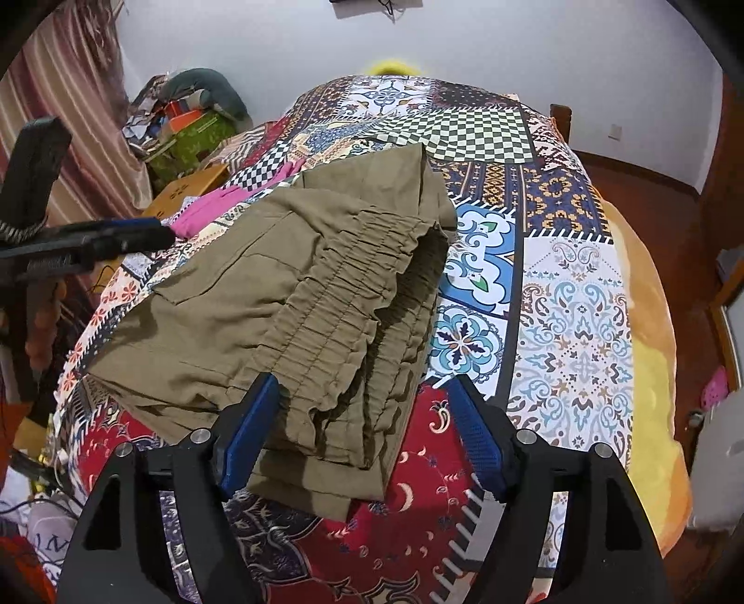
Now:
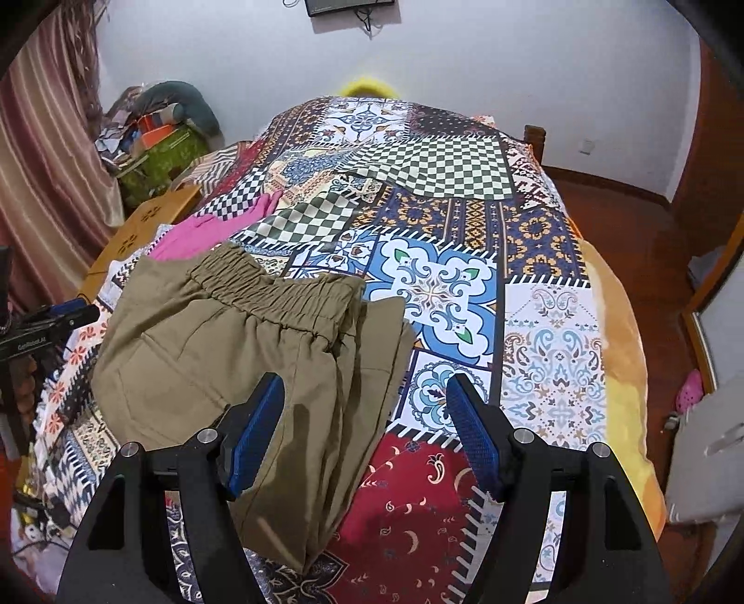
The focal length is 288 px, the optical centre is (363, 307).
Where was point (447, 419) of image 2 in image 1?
[456, 365]
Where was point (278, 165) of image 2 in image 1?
[302, 137]
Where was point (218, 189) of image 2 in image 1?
[244, 163]
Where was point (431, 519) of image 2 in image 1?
[430, 473]
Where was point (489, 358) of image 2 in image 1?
[506, 307]
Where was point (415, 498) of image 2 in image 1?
[413, 447]
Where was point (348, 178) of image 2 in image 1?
[368, 142]
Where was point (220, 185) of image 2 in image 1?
[246, 160]
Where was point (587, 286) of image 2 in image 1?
[610, 242]
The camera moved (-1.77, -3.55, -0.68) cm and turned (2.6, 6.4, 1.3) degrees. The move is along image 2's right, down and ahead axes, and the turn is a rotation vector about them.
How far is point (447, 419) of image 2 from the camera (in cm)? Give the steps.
Same point in image 1: (456, 365)
Lens distortion: too large to triangulate
Depth ~ 18.6 cm
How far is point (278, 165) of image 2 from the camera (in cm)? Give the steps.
Same point in image 1: (302, 137)
Lens distortion: too large to triangulate
Depth ~ 49.1 cm
